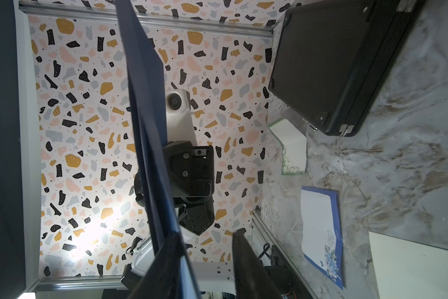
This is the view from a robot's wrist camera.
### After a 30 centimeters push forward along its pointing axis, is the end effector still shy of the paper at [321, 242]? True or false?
false

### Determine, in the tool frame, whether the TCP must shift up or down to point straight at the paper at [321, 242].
down

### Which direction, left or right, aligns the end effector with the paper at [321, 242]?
right

